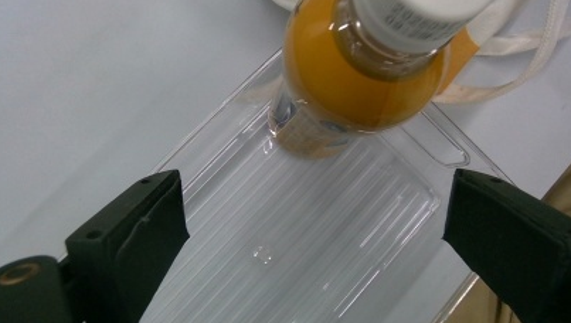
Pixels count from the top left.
Which is further off, the bottle or the spot at pixel (461, 138)? Tell me briefly.
I'd go with the spot at pixel (461, 138).
Guess how far the spot at pixel (430, 109) is from the lens. Tell me briefly.
I'd say 24.6 cm.
Guess how far the ribbed tray at (318, 228) is from the lens. Tell me briefly.
It's about 22.7 cm away.
